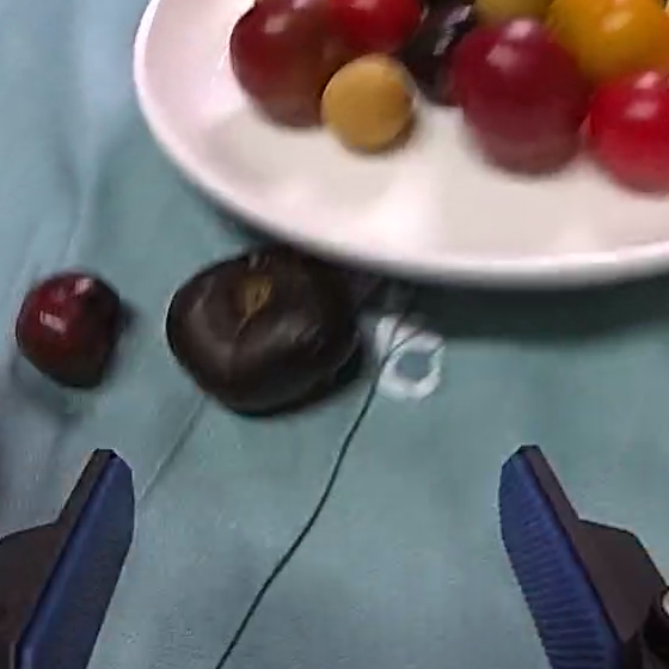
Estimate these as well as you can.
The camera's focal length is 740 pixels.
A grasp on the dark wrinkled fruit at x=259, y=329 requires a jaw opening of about 0.04 m.
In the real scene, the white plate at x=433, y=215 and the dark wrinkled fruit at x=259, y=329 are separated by 0.06 m, point to point.
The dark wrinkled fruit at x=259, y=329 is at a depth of 0.17 m.
